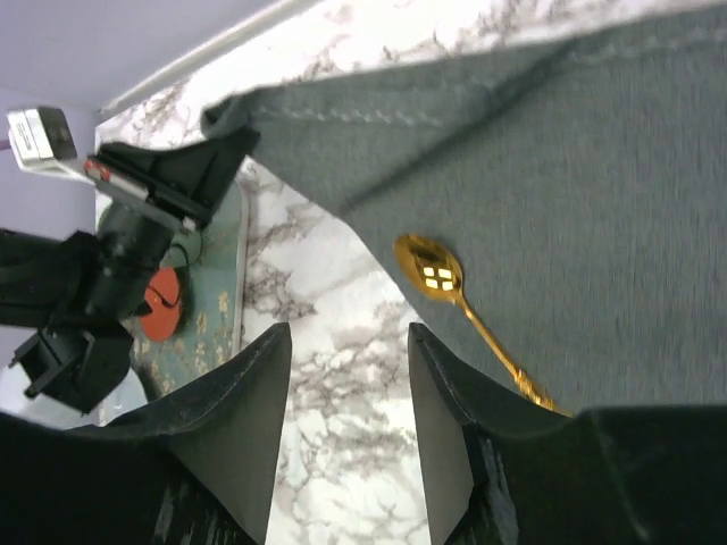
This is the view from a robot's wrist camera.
Query: In the photo, does the gold spoon seen at column 427, row 263 appear to the left of the hand?
Result: No
Query: Camera view: the cloth seen at column 563, row 164 left or right of the gripper?
Result: I'm going with right.
Query: How far is the cloth seen at column 563, row 164 in front of your fingers, counting only the gripper's forward direction? Measure in centimetres. A rough figure will do.
Result: Still 18cm.
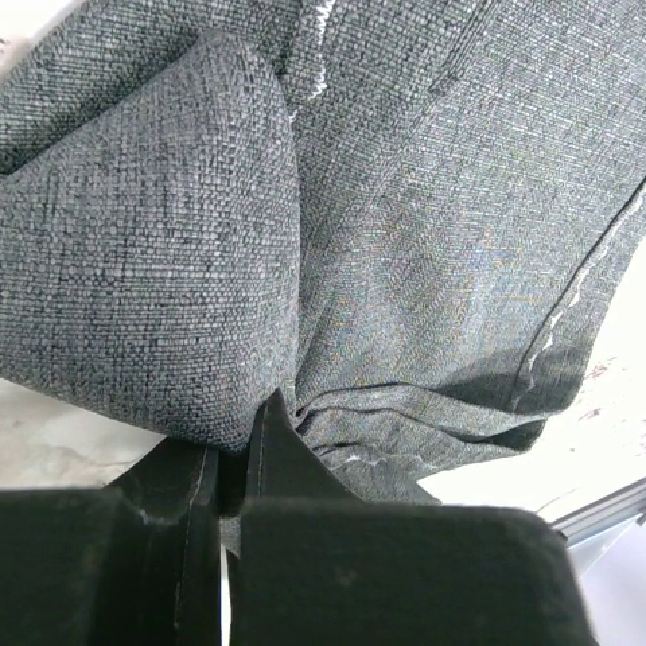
Query: In the photo, does the cloth seen at column 491, row 148 appear to the left of the hand?
Result: No
Query: How far is the cloth seen at column 491, row 148 in front of your fingers, counting only the gripper's forward direction? Measure in centimetres. A rough figure will do.
Result: Still 6cm.
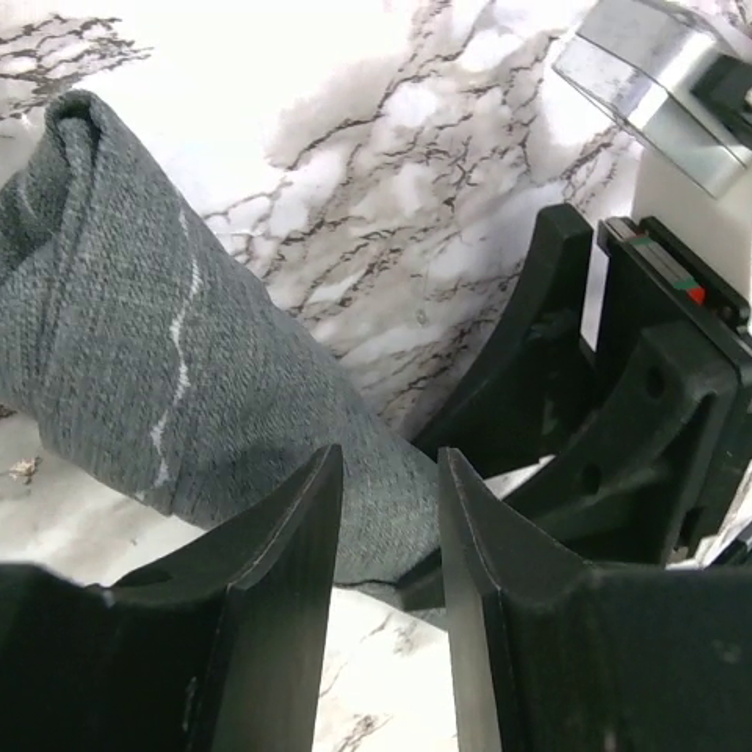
Query: In the photo, does the grey napkin seen at column 94, row 306 appear to the left of the hand?
Result: Yes
